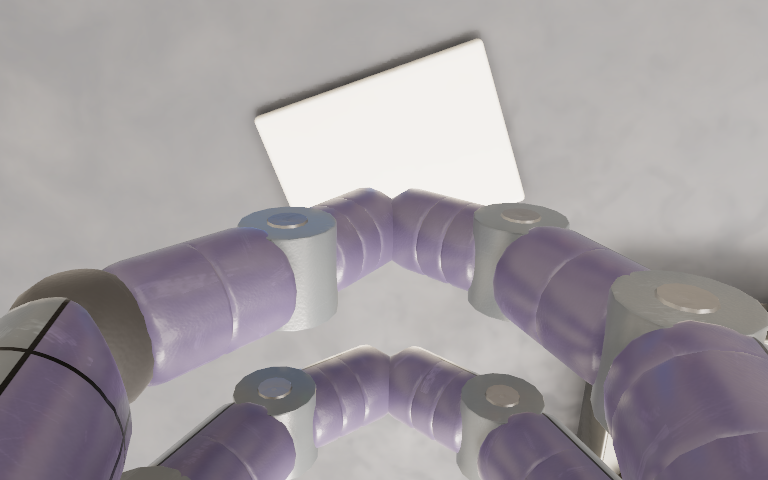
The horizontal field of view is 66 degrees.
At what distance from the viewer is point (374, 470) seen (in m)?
0.455

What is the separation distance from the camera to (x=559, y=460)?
0.386ft

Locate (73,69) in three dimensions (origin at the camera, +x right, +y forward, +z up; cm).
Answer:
(-18.3, 35.1, 10.1)

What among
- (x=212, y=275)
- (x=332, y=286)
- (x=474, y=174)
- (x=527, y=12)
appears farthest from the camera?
(x=474, y=174)

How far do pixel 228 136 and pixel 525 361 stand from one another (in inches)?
9.80

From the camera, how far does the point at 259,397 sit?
0.447ft

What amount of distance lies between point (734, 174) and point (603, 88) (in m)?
0.099

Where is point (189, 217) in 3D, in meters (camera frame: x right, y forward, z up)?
(-0.125, 0.383, 0.014)

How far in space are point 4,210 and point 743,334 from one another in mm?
427

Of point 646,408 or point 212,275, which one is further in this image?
point 212,275

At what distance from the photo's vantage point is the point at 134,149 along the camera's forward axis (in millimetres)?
368

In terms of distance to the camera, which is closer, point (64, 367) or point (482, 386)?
point (64, 367)

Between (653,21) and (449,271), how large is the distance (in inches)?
10.88

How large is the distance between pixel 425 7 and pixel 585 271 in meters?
0.270

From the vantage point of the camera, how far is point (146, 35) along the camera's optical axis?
0.342 m

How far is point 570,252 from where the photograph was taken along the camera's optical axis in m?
0.104

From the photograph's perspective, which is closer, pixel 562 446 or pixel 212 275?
pixel 212 275

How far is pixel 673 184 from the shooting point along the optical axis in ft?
1.194

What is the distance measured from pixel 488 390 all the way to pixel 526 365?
29.1 centimetres

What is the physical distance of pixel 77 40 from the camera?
13.57 inches

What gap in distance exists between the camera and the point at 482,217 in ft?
0.396

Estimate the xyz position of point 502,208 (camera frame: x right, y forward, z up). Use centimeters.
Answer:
(2.5, 12.6, 0.7)

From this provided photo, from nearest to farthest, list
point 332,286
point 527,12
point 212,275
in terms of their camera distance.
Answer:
point 212,275, point 332,286, point 527,12
